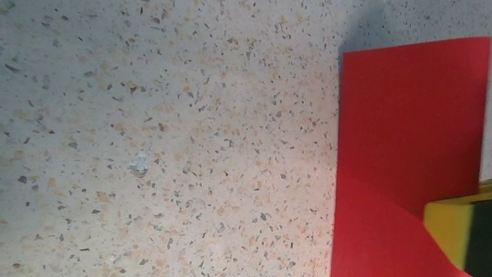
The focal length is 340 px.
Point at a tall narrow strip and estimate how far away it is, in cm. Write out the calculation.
Location: (401, 165)
Edges: (336, 185), (457, 196)
Apparent size = sqrt((457 - 336)**2 + (196 - 185)**2) = 121 px
Real size ~ 7.3 cm
Distance = focal length * real size / apparent size = 340 * 7.3 / 121 = 20.5 cm
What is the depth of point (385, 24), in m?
0.256
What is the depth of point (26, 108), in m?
0.116
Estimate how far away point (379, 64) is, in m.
0.211
